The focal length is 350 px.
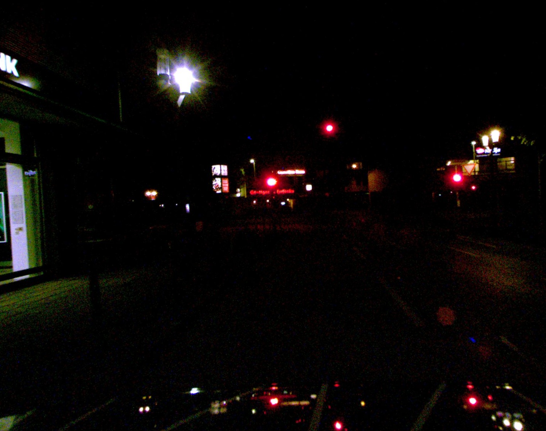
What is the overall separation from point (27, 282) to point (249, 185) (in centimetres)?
4781

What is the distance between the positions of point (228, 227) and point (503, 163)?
3418 centimetres

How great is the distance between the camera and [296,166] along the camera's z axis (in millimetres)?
57557

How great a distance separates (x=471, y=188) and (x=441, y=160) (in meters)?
5.42

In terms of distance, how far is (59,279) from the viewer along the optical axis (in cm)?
939

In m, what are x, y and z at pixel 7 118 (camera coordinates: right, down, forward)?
(-4.84, -1.88, 7.56)

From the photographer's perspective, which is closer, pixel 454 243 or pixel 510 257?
pixel 510 257

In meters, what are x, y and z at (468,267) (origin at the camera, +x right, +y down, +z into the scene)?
(4.88, 1.27, 7.87)

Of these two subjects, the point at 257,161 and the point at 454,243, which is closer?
the point at 454,243

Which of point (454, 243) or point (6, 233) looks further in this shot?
point (454, 243)

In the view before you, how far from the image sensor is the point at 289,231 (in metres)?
21.5

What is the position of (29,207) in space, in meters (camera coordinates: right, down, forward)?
(-5.14, -0.20, 8.74)

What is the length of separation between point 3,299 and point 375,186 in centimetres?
5878

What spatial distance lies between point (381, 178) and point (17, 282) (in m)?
56.6

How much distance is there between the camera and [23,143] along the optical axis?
8.63 metres

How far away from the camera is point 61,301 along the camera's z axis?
7.16 m

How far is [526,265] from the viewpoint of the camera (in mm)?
7677

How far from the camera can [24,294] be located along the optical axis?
806cm

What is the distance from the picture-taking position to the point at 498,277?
6.81 metres

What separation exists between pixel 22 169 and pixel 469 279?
9619 mm

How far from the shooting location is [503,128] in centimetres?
3847

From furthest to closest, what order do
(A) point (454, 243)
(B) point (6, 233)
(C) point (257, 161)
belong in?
(C) point (257, 161) → (A) point (454, 243) → (B) point (6, 233)

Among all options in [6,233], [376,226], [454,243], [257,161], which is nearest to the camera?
[6,233]
